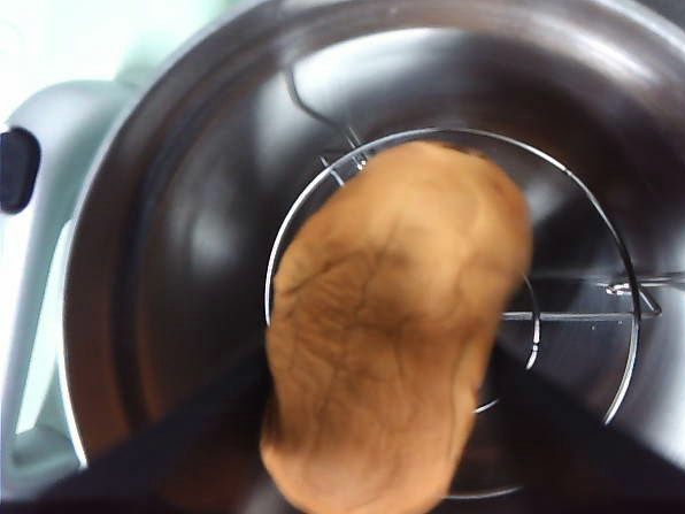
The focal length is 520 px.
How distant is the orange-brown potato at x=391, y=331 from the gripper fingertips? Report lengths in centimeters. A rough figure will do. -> 3 cm.
